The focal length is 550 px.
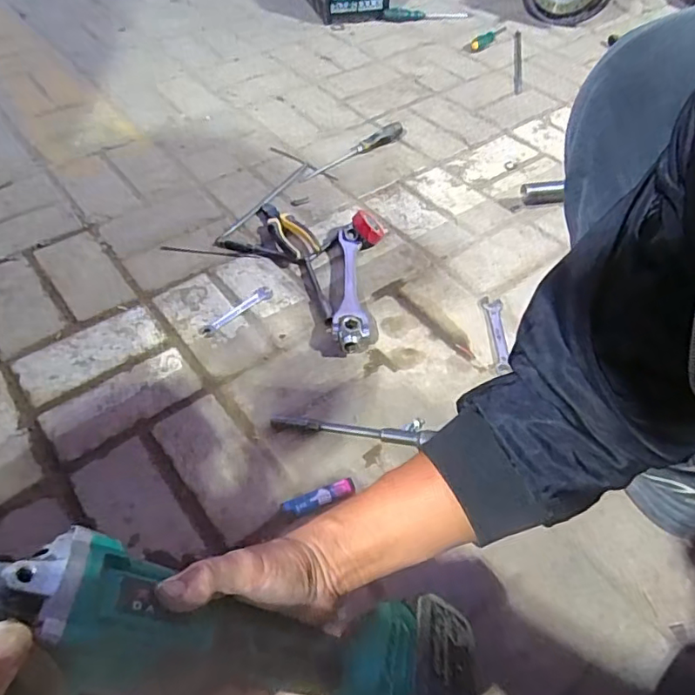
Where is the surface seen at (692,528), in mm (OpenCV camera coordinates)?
(355, 186, 563)

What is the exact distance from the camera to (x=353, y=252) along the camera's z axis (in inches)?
32.55

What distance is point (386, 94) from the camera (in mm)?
1148

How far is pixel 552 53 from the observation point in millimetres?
1296

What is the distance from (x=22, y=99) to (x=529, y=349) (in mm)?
1168

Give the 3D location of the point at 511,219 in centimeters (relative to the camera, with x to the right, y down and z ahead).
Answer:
(26.9, -20.9, 89.6)

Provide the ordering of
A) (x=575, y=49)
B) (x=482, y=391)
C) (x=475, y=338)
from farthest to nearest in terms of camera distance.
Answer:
(x=575, y=49), (x=475, y=338), (x=482, y=391)

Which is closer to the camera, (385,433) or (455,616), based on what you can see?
(455,616)

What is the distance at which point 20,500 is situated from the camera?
0.583 m

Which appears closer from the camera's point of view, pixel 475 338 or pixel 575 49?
pixel 475 338

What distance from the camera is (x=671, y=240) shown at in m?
0.271

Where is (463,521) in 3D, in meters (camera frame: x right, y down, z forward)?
(0.076, 0.114, 0.358)

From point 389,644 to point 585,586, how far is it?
0.923 ft

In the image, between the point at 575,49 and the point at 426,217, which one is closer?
the point at 426,217

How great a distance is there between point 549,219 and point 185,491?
70.3cm

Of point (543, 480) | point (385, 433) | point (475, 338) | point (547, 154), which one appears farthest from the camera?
point (547, 154)

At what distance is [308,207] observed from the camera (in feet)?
2.968

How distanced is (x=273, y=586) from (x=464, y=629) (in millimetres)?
170

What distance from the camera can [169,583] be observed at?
0.958 feet

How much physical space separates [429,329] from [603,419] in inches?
16.23

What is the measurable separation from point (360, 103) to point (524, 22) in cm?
61.2

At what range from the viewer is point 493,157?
1.017 m

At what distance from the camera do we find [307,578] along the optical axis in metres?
0.342
